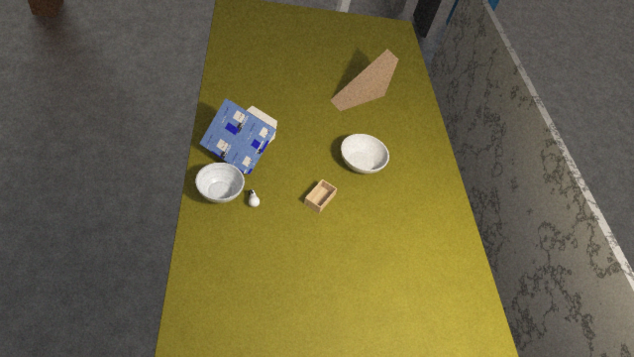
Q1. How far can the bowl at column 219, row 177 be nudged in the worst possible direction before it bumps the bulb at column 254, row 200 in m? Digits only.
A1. 0.018

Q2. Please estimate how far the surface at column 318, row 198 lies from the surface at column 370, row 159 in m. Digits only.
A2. 0.191

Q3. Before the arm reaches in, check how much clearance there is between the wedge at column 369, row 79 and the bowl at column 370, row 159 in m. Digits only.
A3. 0.127

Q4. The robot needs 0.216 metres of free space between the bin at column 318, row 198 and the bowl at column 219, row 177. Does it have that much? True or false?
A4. False

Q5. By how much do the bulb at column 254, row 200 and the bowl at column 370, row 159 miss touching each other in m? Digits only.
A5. 0.225

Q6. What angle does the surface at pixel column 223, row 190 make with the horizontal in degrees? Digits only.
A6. 0

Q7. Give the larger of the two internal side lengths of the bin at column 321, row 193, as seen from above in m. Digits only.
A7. 0.064

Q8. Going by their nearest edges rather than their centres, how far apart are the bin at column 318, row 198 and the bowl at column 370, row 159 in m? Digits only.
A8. 0.071

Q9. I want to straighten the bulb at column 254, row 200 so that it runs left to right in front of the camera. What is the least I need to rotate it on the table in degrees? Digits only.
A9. 73

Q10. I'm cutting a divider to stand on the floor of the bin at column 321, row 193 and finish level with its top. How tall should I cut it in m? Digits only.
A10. 0.021

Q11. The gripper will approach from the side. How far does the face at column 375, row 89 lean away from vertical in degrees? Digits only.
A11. 0

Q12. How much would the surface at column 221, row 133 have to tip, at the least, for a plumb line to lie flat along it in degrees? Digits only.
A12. 47

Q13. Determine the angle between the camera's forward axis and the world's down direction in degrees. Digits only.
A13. 40

